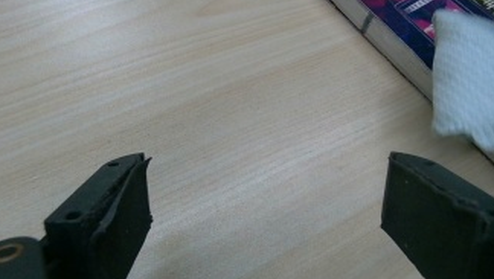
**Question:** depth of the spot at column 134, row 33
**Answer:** approximately 17.6 centimeters

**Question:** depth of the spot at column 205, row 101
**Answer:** approximately 15.7 centimeters

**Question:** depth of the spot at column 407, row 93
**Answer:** approximately 17.0 centimeters

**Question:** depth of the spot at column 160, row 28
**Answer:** approximately 17.9 centimeters

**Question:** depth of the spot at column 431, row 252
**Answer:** approximately 7.3 centimeters

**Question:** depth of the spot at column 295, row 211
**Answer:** approximately 13.2 centimeters

